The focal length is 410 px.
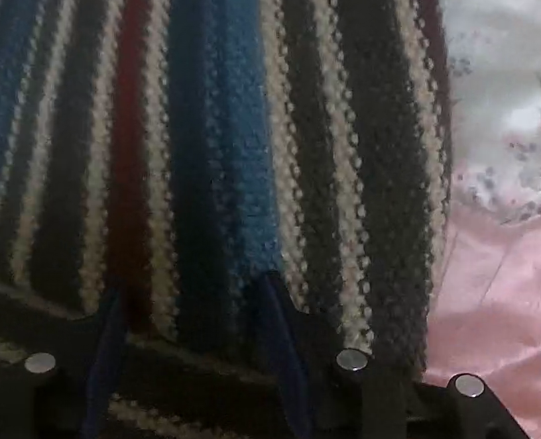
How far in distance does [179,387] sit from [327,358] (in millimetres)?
56

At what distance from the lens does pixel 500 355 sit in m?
0.107

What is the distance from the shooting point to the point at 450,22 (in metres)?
0.129

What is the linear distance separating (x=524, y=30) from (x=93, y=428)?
0.182 metres

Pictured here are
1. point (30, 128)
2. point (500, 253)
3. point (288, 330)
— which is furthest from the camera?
point (30, 128)

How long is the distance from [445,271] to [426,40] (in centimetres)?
7.0

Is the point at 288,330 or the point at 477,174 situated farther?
the point at 477,174

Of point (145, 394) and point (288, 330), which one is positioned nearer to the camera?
point (288, 330)

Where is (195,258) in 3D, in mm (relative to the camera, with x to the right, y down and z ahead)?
(-23, 12, 123)

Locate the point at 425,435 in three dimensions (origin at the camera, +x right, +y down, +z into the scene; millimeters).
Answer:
(35, 46, 74)

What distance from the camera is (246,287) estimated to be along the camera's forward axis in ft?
0.390

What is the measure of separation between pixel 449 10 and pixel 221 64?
9.0cm

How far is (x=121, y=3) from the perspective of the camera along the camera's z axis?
5.62 inches

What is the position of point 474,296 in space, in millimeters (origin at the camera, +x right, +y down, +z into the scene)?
(64, 25, 114)

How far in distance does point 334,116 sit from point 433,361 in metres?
0.078

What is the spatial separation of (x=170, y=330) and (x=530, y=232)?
12.0cm

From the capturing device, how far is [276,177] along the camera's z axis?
11.9 centimetres

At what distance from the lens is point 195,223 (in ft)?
0.409

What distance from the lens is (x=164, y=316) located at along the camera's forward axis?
0.123 meters

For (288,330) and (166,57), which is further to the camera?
(166,57)

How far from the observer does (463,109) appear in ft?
0.407

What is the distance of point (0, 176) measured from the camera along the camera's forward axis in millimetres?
140

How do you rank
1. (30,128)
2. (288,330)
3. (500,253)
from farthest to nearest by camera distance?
(30,128), (500,253), (288,330)
